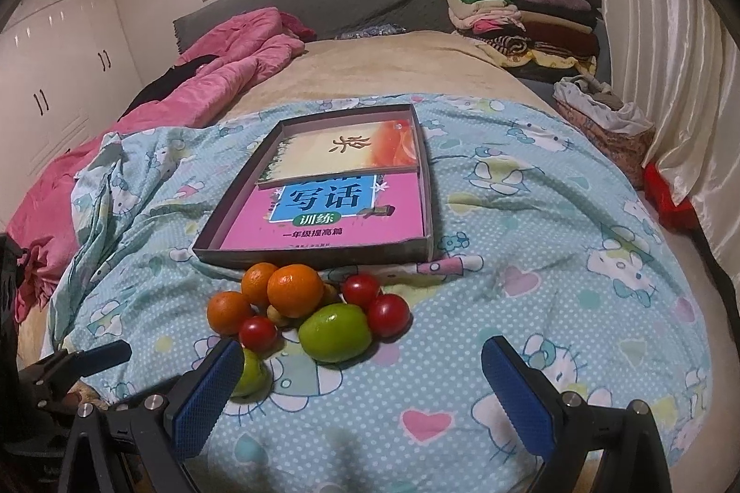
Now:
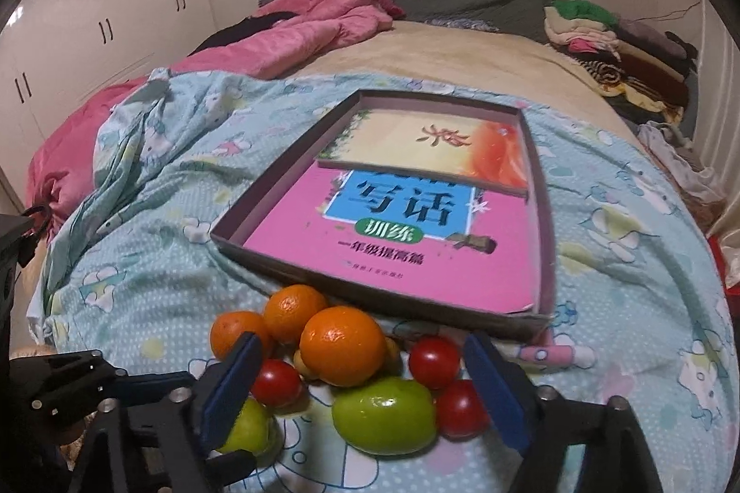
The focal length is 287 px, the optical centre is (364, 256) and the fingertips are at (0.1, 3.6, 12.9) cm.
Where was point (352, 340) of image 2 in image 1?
[297, 277]
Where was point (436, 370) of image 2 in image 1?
[362, 293]
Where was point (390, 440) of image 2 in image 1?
[341, 344]
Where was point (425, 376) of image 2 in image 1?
[355, 299]
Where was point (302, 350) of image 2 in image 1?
[270, 301]
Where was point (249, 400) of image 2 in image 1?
[244, 349]
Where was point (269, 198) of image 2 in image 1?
[228, 218]
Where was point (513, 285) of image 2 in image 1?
[409, 230]
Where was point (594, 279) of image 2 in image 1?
[483, 214]
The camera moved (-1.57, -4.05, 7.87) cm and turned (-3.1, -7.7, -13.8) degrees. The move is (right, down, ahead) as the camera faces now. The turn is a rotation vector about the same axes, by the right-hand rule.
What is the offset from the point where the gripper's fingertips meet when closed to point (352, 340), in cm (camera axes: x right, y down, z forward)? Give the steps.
Match in image 1: (297, 277)
Lens distortion: small
Without the rotation = (297, 277) rotated by (3.1, 7.7, 13.8) degrees = (335, 250)
Disparity in y = 250 − 340 = -90 px
Pixels from centre = 250 − 256 = -6 px
Depth = (focal length × move down − pixels from centre × move ahead) / disparity = (287 × (-4.05) − (-6) × 7.87) / (-90) = (-1162.35 − (-47.22)) / (-90) = -1115.13 / (-90) = 12.4 cm
Right of the camera = (x − centre x) × depth / focal length = (352 − 364) × 12.4 / 287 = -0.5 cm
Down from the camera = (y − centre y) × depth / focal length = (340 − 256) × 12.4 / 287 = 3.6 cm
Offset = (right, down, depth) − fingertips = (-0.5, 3.6, 12.4) − (0.1, 3.6, 12.9) = (-0.6, 0.0, -0.5) cm
If I closed now, would that point be between the fingertips? yes
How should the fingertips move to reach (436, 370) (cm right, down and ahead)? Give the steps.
Match in image 1: (362, 293)
Lens distortion: too large to triangulate
Estimated depth ≈ 13.6 cm
Right of the camera ≈ 3.7 cm
Down from the camera ≈ 5.9 cm
Offset = (right, down, depth) − fingertips = (3.7, 5.9, 13.6) − (0.1, 3.6, 12.9) = (3.6, 2.3, 0.7) cm
If I closed now, would that point be between the fingertips? no
